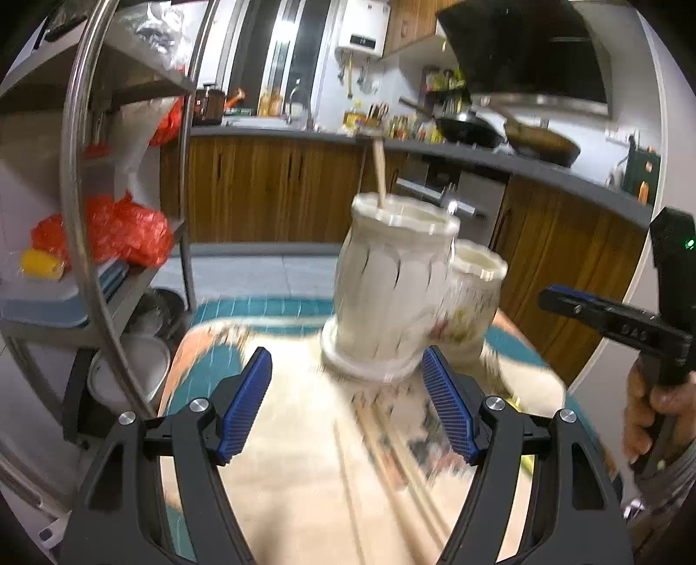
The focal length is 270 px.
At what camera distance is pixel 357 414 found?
8.03 inches

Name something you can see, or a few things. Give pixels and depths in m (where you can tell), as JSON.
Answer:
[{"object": "wooden stick", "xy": [379, 170], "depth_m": 0.217}, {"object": "steel shelf rack", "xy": [75, 174]}, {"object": "shorter jar", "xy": [474, 287], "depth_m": 0.216}, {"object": "taller jar", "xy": [391, 283], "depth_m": 0.181}]

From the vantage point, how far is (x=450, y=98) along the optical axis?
1354 mm

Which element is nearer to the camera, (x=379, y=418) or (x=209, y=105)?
(x=379, y=418)

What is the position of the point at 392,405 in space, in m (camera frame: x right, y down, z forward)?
(0.041, 0.106, 0.217)

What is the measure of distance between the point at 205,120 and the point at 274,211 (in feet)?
2.415

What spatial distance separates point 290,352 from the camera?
0.254 meters

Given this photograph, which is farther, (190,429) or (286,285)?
(286,285)

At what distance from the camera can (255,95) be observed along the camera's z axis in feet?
5.331

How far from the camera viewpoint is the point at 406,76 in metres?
1.516

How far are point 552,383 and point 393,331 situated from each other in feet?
0.822

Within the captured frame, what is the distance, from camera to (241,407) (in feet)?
0.260

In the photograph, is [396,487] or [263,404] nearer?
[396,487]

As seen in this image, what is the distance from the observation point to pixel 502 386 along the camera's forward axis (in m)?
0.247

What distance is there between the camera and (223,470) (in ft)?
0.445

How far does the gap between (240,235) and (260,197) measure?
26.1cm

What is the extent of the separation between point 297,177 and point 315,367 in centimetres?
141.3

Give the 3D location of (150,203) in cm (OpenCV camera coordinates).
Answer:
(-103.6, -43.4, 110.4)
